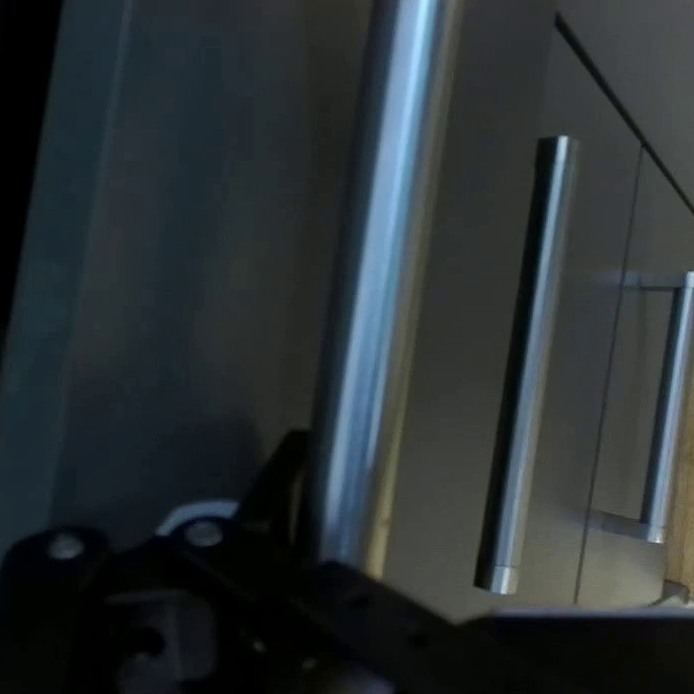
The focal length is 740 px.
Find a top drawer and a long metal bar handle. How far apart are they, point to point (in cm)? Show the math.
Top drawer: pixel (195, 250), depth ~ 15.2 cm
Long metal bar handle: pixel (375, 303), depth ~ 13.2 cm
Gap across the image ~ 3.9 cm
Depth gap = 15.2 - 13.2 = 2.0 cm
Total distance = sqrt(gap across the image**2 + depth gap**2) = sqrt(3.9**2 + 2.0**2) = 4.4 cm
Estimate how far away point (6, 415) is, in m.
0.131
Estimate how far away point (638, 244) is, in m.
0.486
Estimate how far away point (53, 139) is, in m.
0.133
